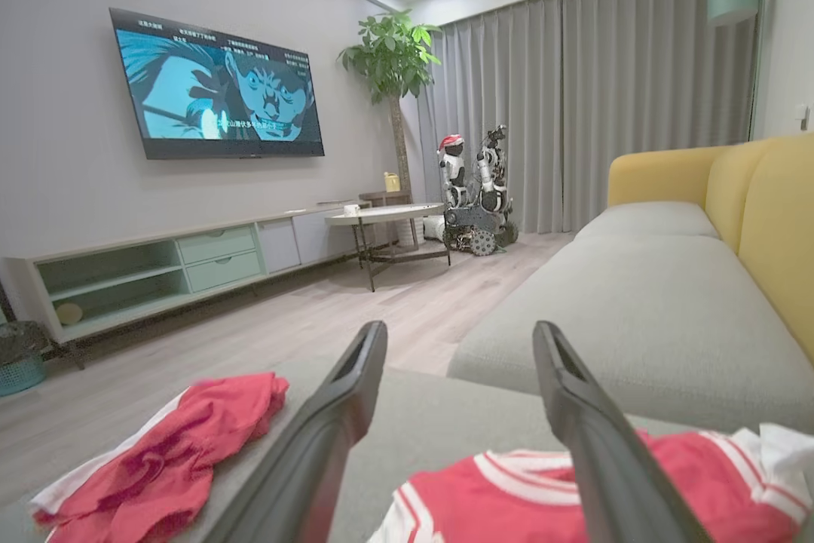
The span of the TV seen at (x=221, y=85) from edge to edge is 0.7 m.
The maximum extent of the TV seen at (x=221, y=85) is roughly 1.2 m.
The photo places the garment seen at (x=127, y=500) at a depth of 0.3 m.
